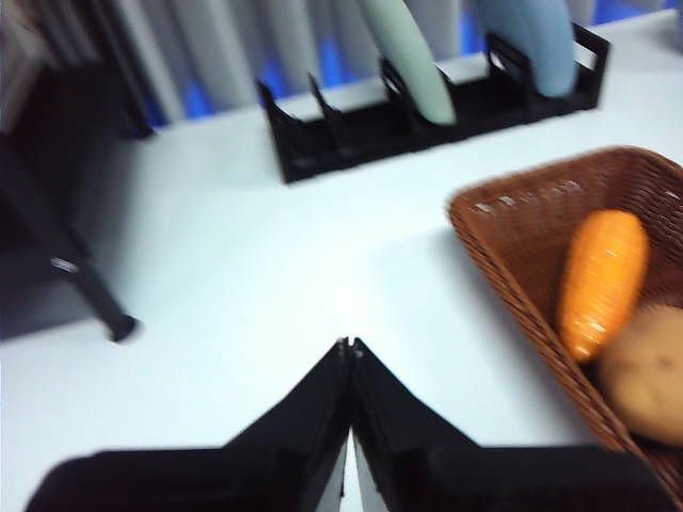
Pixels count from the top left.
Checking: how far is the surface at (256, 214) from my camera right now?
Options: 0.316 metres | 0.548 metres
0.548 metres
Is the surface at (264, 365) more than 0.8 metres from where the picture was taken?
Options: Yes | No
No
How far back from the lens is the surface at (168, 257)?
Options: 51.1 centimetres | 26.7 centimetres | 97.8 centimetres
51.1 centimetres
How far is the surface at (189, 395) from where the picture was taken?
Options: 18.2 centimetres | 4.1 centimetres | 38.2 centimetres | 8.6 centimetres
38.2 centimetres
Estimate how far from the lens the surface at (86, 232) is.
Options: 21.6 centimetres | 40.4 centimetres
40.4 centimetres
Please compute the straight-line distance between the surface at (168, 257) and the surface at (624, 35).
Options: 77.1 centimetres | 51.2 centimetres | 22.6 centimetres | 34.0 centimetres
77.1 centimetres
